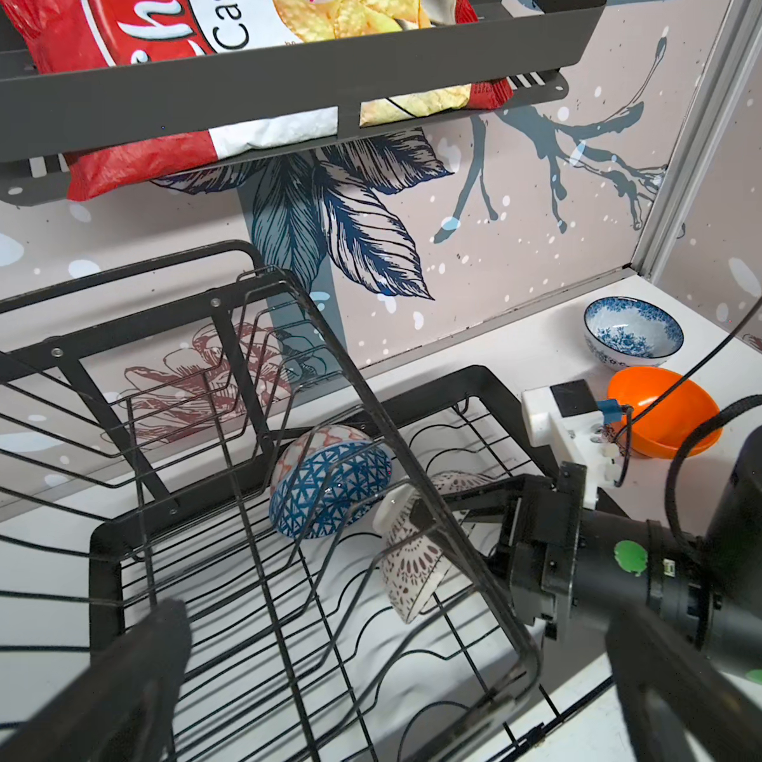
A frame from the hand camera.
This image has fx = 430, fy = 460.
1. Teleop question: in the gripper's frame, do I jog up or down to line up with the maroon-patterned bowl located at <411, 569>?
The gripper should go down.
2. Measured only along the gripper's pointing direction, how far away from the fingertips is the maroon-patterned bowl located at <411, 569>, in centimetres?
13.3 centimetres in the pointing direction.
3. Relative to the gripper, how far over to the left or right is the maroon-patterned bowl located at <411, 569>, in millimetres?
Looks like 12 millimetres to the right.
